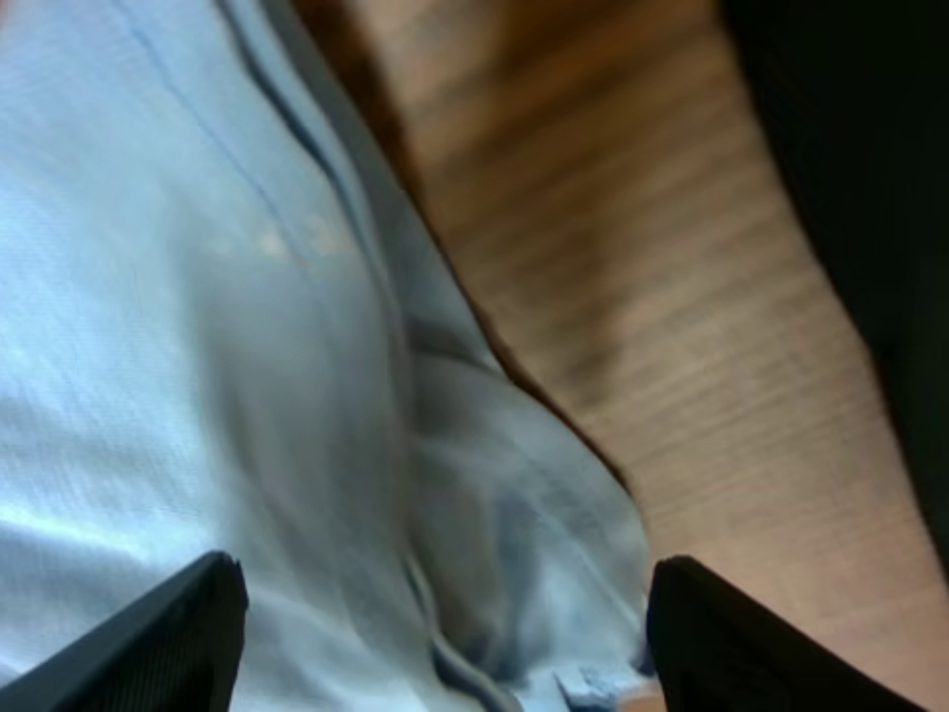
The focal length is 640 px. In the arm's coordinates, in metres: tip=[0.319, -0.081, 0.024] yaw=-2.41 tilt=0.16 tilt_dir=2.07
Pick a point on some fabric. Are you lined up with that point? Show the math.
Fabric: pixel (159, 368)
Going straight down, the gripper lands at: (450, 463)
Error right in the picture ≈ -0.051 m
Error up in the picture ≈ 0.019 m
Picture right, in the arm's axes = (cos(yaw), sin(yaw)) = (cos(-2.41), sin(-2.41)) = (-0.744, -0.668)
Picture up, in the arm's axes = (-sin(yaw), cos(yaw)) = (0.668, -0.744)
Move = error right × picture right + error up × picture up = -0.051 × (-0.744, -0.668) + 0.019 × (0.668, -0.744) = (0.051, 0.020) m
Goal = tip + move = (0.319, -0.081) + (0.051, 0.020) = (0.370, -0.061) m
Length of the move = √(0.051² + 0.020²) = 0.055 m
Lined up (within 0.02 m)? 0.055 ≥ 0.02, so no
